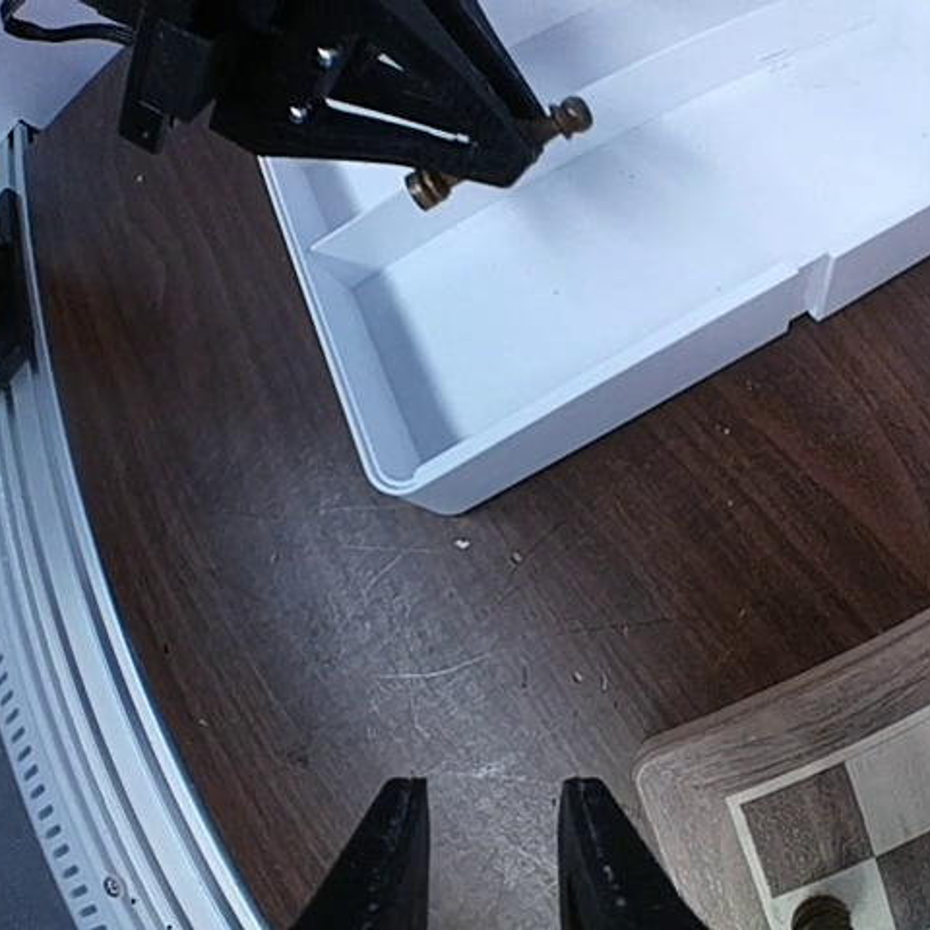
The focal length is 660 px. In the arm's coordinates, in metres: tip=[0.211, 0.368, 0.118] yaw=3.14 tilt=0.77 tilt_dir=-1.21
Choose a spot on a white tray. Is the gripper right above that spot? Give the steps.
White tray: at (785, 150)
Where the gripper would land: (606, 731)
Error right in the picture ≈ 0.087 m
Error up in the picture ≈ 0.194 m
Picture right, in the arm's axes = (cos(yaw), sin(yaw)) = (cos(3.14), sin(3.14)) = (-1.000, 0.002)
Picture up, in the arm's axes = (-sin(yaw), cos(yaw)) = (-0.002, -1.000)
Move = error right × picture right + error up × picture up = 0.087 × (-1.000, 0.002) + 0.194 × (-0.002, -1.000) = (-0.087, -0.194) m
Target = tip + move = (0.211, 0.368) + (-0.087, -0.194) = (0.124, 0.174) m
Distance to move = √((-0.087)² + (-0.194)²) = 0.213 m
Lined up (within 0.02 m)? 0.213 ≥ 0.02, so no
